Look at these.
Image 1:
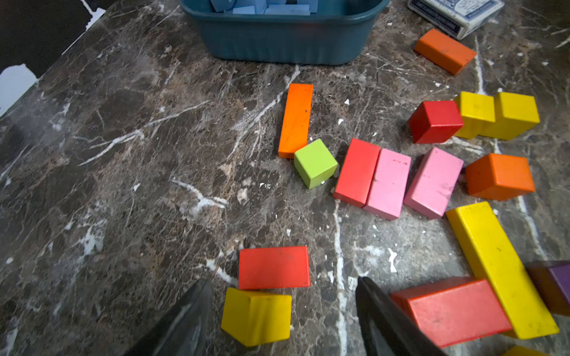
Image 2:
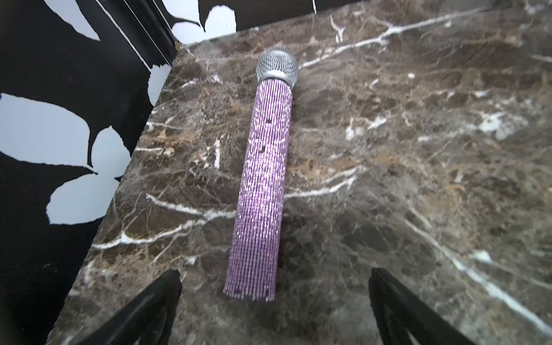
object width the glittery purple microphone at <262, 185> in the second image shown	1.4 inches
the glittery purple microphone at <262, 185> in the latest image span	8.6 inches
